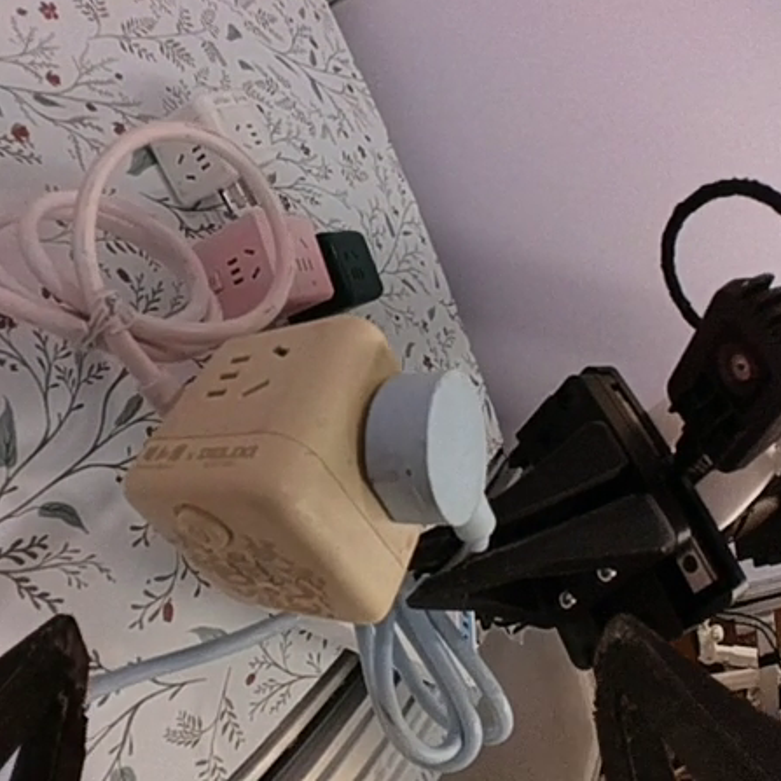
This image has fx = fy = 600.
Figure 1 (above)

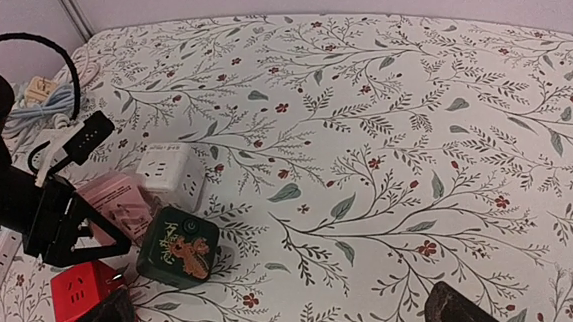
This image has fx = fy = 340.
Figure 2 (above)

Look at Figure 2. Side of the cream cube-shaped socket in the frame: left.
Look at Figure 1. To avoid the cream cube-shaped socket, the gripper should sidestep right.
